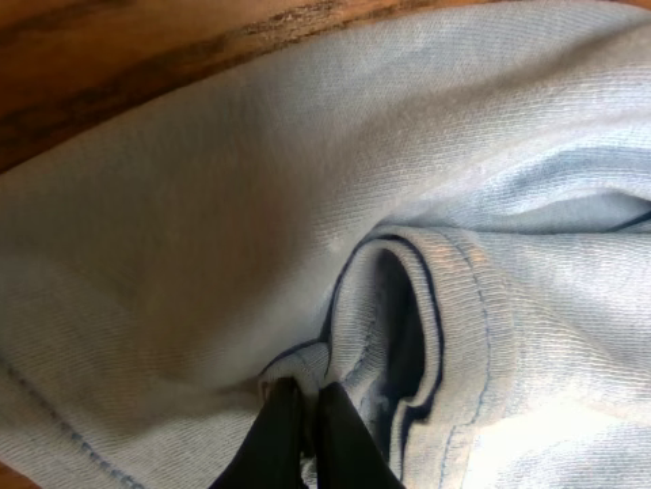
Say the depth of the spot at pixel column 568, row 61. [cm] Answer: 8.4 cm
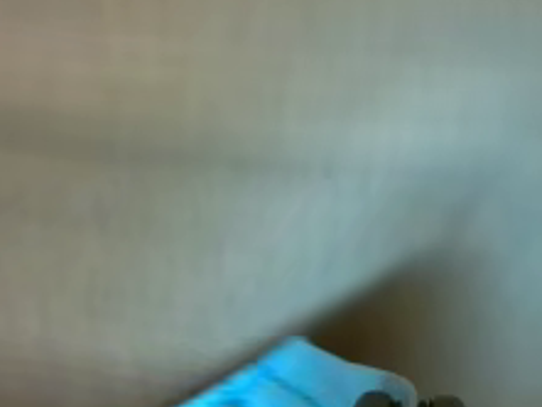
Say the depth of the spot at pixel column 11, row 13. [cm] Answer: 27.4 cm
